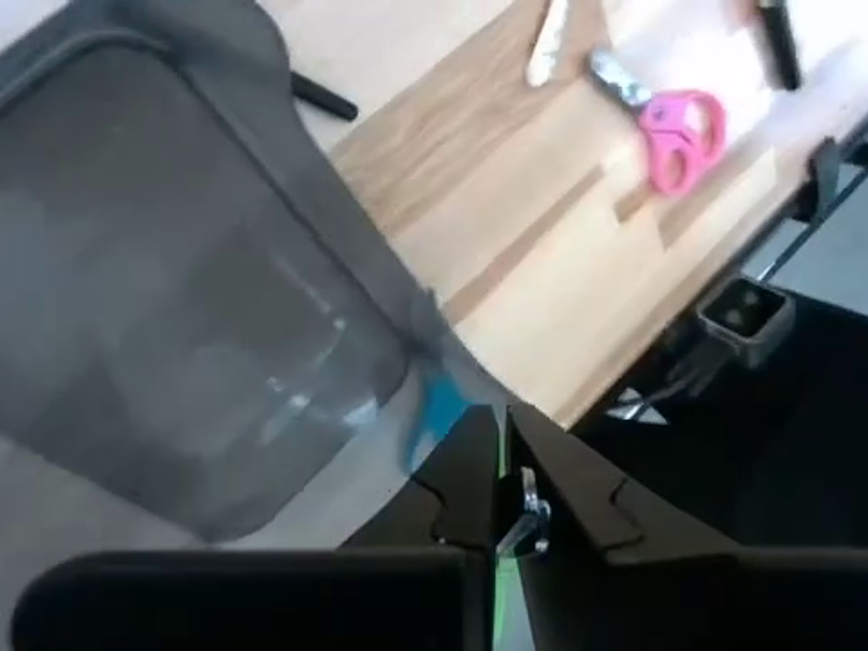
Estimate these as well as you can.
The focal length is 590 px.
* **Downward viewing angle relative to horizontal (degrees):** 48
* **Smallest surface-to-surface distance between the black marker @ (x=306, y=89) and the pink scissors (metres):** 0.120
